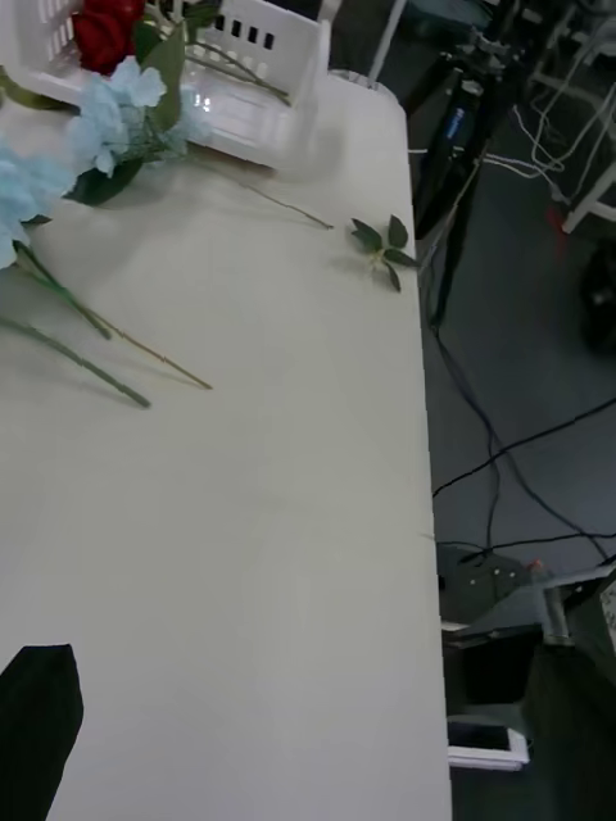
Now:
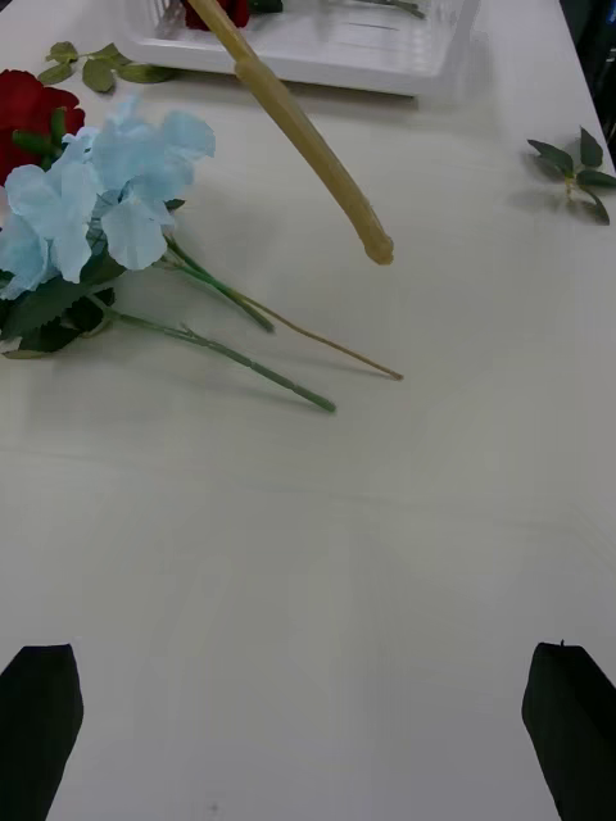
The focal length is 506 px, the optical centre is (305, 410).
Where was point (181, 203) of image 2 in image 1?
[47, 220]
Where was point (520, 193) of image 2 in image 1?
[338, 258]
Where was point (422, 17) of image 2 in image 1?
[289, 104]
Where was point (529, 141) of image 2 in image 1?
[352, 219]
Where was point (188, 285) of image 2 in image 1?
[39, 291]
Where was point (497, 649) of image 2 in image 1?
[242, 592]
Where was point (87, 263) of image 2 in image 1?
out of view
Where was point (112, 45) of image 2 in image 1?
[2, 67]
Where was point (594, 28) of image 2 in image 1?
[437, 140]
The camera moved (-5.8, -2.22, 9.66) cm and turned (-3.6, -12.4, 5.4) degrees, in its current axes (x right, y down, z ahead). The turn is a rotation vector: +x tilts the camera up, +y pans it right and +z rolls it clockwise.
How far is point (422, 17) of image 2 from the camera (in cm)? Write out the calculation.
Match in image 1: (289, 104)
Lens distortion: too large to triangulate
Depth by eye ≈ 64.1 cm
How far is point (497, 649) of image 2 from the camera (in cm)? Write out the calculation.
Match in image 1: (242, 592)
Lens distortion: small
Without the rotation = (242, 592) rotated by (3.6, 12.4, -5.4) degrees = (368, 557)
Disparity in x = 368 − 497 = -129 px
Pixels from centre = 368 − 305 = 63 px
Depth = (focal length × move right − pixels from centre × move ahead) / disparity = (506 × (-5.8) − 63 × 9.66) / (-129) = (-2934.8 − 608.58) / (-129) = -3543.38 / (-129) = 27.5 cm
